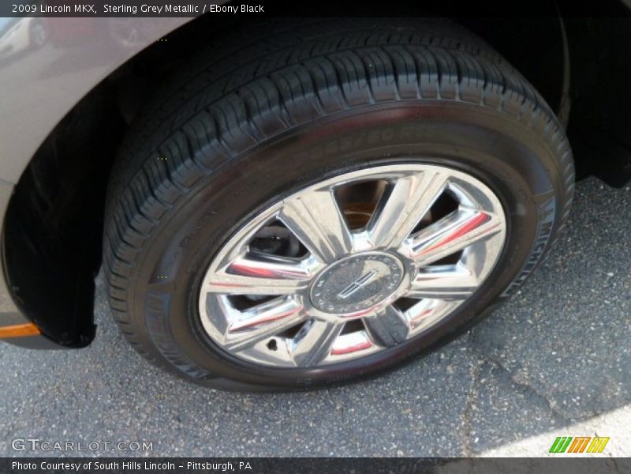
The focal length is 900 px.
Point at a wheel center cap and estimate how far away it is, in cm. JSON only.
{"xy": [356, 283], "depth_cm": 146.5}
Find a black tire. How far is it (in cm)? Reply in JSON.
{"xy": [306, 142], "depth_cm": 124.8}
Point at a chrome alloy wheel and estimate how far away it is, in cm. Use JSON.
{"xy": [352, 266], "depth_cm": 143.5}
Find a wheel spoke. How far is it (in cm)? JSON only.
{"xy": [260, 276], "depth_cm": 140.4}
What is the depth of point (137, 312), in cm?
139.0
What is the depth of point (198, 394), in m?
1.695
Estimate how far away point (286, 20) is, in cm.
132.3
